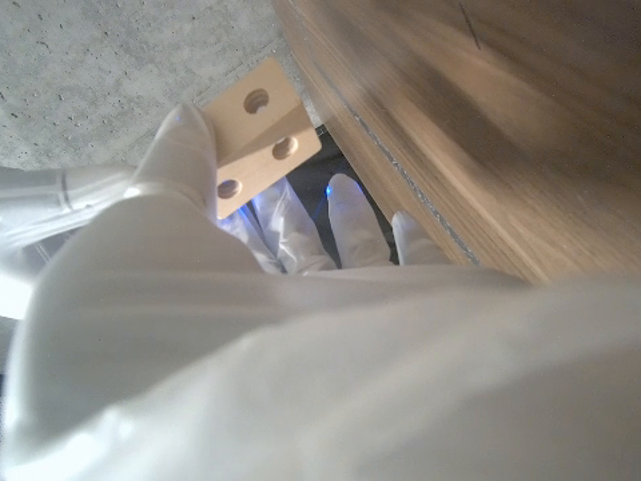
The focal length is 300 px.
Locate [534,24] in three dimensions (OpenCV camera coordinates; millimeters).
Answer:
(78, -72, 113)

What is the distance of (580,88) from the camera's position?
0.358ft

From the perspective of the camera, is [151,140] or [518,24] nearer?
[518,24]

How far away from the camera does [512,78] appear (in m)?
0.14

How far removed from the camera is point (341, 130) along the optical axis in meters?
0.60

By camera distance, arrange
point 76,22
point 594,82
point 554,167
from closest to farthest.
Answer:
1. point 594,82
2. point 554,167
3. point 76,22

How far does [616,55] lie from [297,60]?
0.68 metres

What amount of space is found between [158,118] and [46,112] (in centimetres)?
20.9

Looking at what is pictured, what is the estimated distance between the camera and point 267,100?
0.14m

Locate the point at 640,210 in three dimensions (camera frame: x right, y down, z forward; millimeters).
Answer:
(113, -10, 110)

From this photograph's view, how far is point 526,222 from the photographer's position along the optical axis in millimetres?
178

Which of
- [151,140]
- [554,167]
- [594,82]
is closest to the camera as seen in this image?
[594,82]

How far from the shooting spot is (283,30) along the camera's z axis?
62.9cm

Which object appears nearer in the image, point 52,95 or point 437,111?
point 437,111

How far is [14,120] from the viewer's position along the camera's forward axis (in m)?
0.59

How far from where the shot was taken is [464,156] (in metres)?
0.21

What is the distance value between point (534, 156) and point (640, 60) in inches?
2.33

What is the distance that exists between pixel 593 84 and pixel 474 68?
0.06 meters

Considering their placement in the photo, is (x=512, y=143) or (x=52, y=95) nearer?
(x=512, y=143)

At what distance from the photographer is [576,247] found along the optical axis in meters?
0.15

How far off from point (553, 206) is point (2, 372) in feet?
5.78

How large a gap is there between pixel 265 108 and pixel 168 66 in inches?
25.73

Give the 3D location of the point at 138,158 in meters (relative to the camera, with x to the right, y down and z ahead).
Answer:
(-0.468, -0.192, 0.749)
